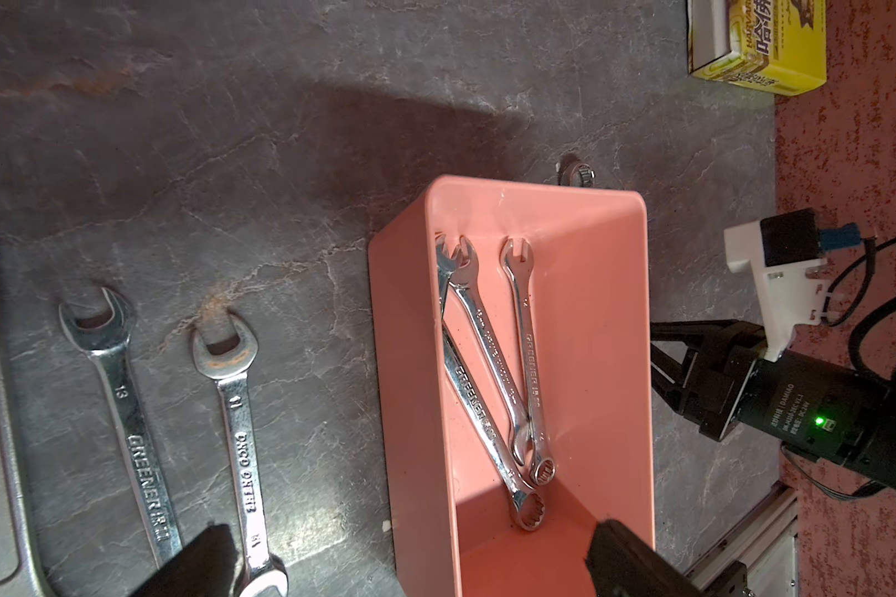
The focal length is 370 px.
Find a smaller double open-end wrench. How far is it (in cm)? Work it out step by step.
Location: (242, 449)
Edges: (222, 338), (266, 590)
Size in the image = √((266 − 222)² + (590 − 338)²) = 256 px
Physical size ≈ 12.8 cm
Distance from the camera = focal length × physical size / size in the image = 370 × 12.8 / 256 = 18.5 cm
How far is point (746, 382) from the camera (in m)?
0.259
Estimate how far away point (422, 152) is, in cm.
24.4
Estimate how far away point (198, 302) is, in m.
0.184
